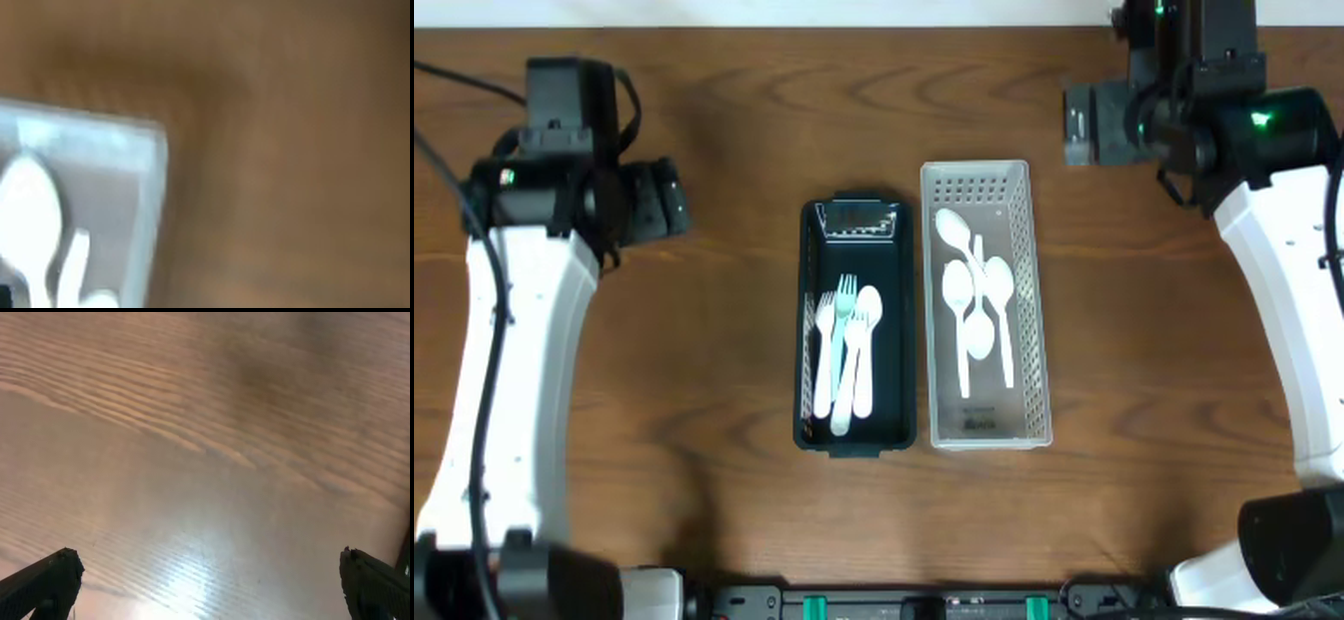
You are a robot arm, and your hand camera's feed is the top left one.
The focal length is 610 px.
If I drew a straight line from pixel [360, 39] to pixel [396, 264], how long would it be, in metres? Roughly 0.140 m
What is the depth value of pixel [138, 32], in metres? Roughly 0.384 m
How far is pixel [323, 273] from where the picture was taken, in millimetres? Roughly 353 mm
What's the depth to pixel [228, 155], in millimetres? Roughly 368 mm
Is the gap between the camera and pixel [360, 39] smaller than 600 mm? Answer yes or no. Yes
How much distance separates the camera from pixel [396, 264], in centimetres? Roughly 35.0 cm
